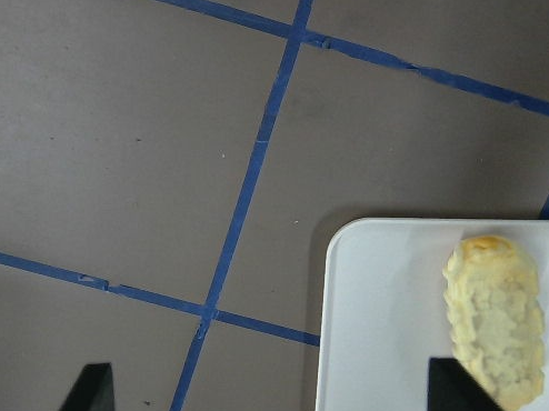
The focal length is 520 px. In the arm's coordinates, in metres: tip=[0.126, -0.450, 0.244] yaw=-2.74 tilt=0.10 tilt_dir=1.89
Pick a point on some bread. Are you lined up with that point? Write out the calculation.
Bread: pixel (495, 313)
Where the gripper would land: (247, 190)
Gap right in the picture ≈ 0.184 m
Gap up in the picture ≈ -0.089 m
Picture right, in the arm's axes = (cos(yaw), sin(yaw)) = (cos(-2.74), sin(-2.74)) = (-0.920, -0.391)
Picture up, in the arm's axes = (-sin(yaw), cos(yaw)) = (0.391, -0.920)
Move = gap right × picture right + gap up × picture up = 0.184 × (-0.920, -0.391) + (-0.089) × (0.391, -0.920) = (-0.204, 0.010) m
Target = tip + move = (0.126, -0.450) + (-0.204, 0.010) = (-0.078, -0.440) m
Length of the move = √((-0.204)² + 0.010²) = 0.204 m
Lined up (within 0.02 m)? 0.204 ≥ 0.02, so no
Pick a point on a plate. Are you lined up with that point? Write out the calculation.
Plate: pixel (383, 327)
Where the gripper would land: (247, 190)
Gap right in the picture ≈ 0.113 m
Gap up in the picture ≈ -0.121 m
Picture right, in the arm's axes = (cos(yaw), sin(yaw)) = (cos(-2.74), sin(-2.74)) = (-0.920, -0.391)
Picture up, in the arm's axes = (-sin(yaw), cos(yaw)) = (0.391, -0.920)
Move = gap right × picture right + gap up × picture up = 0.113 × (-0.920, -0.391) + (-0.121) × (0.391, -0.920) = (-0.151, 0.067) m
Target = tip + move = (0.126, -0.450) + (-0.151, 0.067) = (-0.025, -0.383) m
Length of the move = √((-0.151)² + 0.067²) = 0.165 m
Lined up (within 0.02 m)? 0.165 ≥ 0.02, so no
